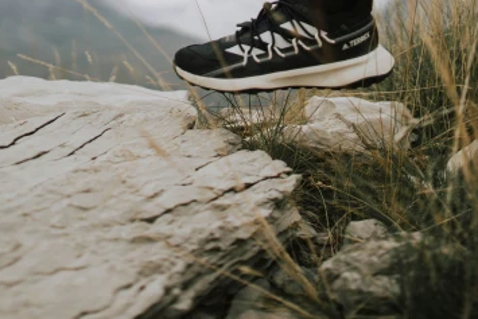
[request] Figure out the length of the sneaker white sole seen at 306,76. [cm]
[reply] approximately 29.2 centimetres
[request] Tell me how far into the scene the black sneaker seen at 292,49 sits, measured from the camera. [cm]
[reply] approximately 98.8 centimetres
